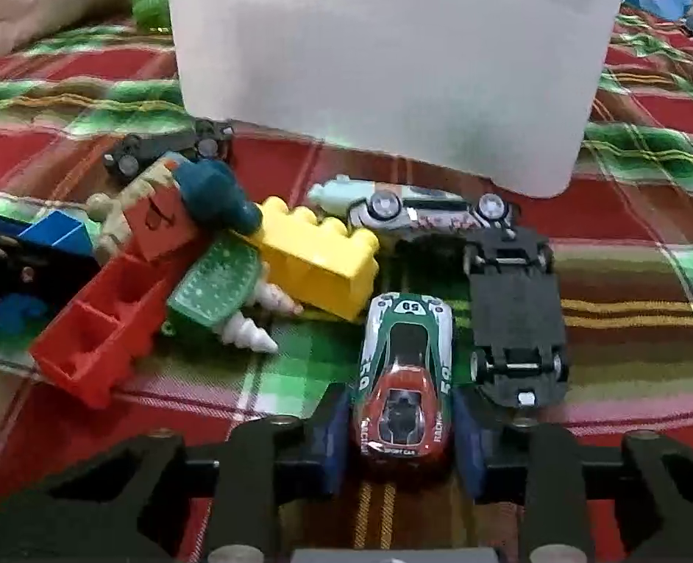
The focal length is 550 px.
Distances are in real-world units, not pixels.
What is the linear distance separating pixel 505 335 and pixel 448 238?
0.043 metres

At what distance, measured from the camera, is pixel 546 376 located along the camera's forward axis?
0.157 meters

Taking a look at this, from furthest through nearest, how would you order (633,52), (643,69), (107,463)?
(633,52), (643,69), (107,463)

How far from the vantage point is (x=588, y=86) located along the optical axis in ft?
0.735

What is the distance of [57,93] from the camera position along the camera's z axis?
0.352m

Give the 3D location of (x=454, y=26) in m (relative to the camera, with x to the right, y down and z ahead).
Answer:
(0.047, -0.115, 0.226)

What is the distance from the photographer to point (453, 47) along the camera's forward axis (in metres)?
0.233

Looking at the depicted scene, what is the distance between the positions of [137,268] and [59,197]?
0.101 metres

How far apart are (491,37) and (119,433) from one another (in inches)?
8.53

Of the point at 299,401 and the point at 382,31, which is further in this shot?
the point at 382,31

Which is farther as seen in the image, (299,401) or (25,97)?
(25,97)

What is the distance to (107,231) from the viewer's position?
0.617 feet

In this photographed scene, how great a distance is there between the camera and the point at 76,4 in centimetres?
50.2

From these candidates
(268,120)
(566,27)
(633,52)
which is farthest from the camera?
(633,52)

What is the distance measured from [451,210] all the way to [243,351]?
89 mm

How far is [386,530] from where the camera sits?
138mm

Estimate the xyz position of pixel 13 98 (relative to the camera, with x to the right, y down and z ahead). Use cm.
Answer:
(-26.0, -13.7, 35.1)

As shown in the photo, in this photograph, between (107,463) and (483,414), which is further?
(483,414)

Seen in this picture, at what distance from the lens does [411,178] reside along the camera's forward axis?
263 mm

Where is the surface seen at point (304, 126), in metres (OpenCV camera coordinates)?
(-0.025, -0.086, 0.299)

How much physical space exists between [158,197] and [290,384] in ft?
0.244

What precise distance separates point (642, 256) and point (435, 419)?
136 mm

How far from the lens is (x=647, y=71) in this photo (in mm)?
464
